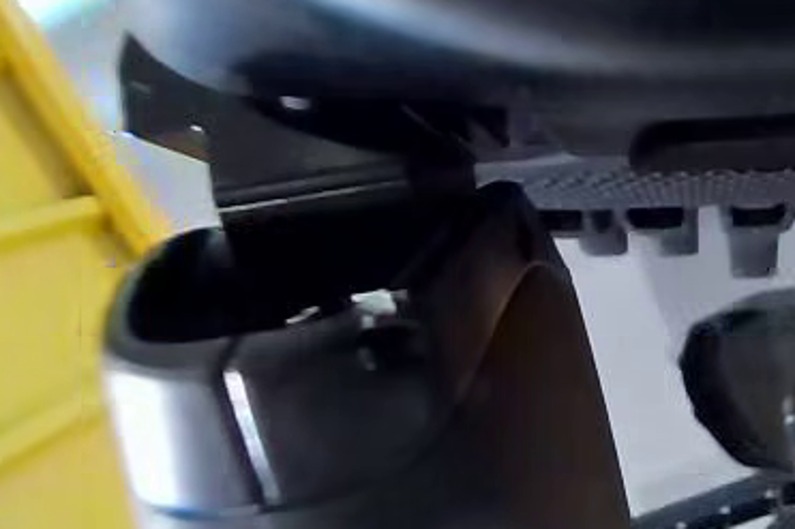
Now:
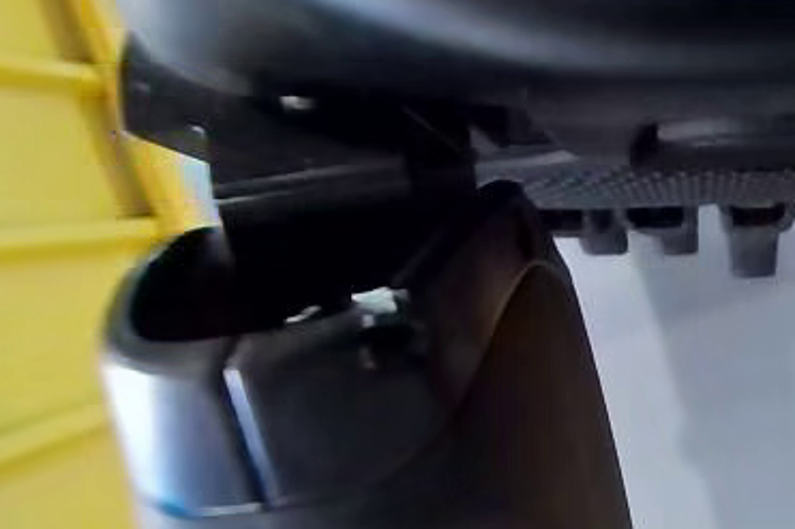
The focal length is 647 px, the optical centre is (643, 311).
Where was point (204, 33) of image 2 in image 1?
on the gripper
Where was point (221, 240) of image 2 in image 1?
on the gripper
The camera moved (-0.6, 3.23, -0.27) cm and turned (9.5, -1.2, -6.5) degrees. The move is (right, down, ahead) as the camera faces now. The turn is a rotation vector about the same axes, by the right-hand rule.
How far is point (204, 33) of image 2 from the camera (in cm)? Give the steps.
Same point in image 1: it moves with the camera, so can't triangulate
Depth ≈ 5.7 cm
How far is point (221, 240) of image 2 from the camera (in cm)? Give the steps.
Same point in image 1: it moves with the camera, so can't triangulate
Depth ≈ 6.6 cm
